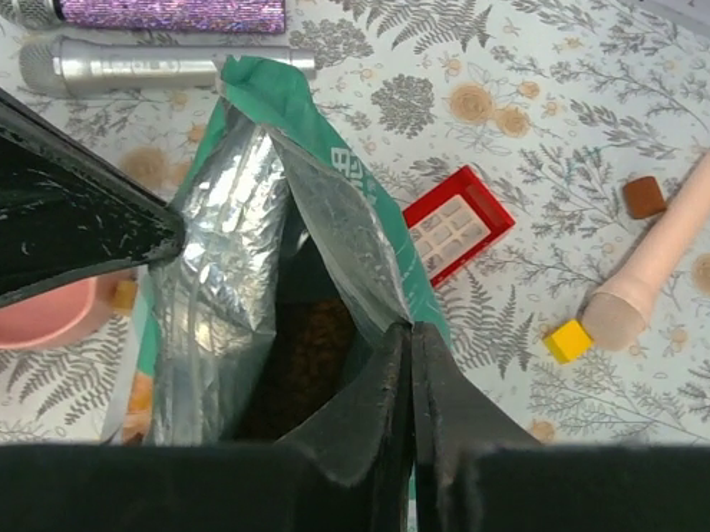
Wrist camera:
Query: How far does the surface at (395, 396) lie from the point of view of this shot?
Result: I'd say 9.9 cm.
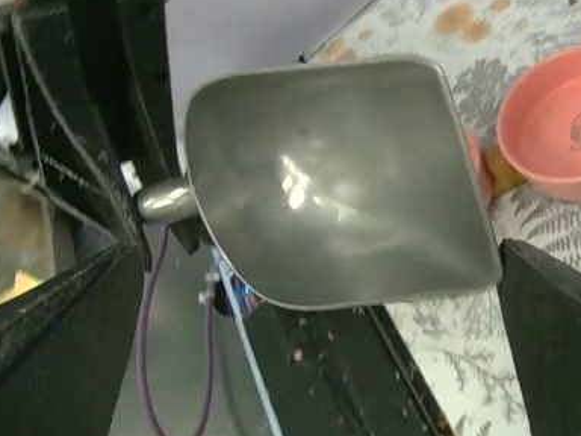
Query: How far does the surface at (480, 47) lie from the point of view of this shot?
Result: I'd say 65.8 cm.
